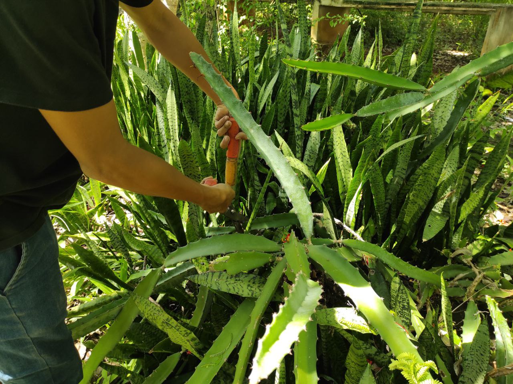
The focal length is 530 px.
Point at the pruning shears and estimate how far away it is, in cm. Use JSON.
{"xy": [231, 171], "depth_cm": 123.7}
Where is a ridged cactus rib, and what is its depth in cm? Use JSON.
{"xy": [261, 144], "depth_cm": 101.7}
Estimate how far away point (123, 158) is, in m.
0.85
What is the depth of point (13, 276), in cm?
93.2
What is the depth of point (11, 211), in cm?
90.6
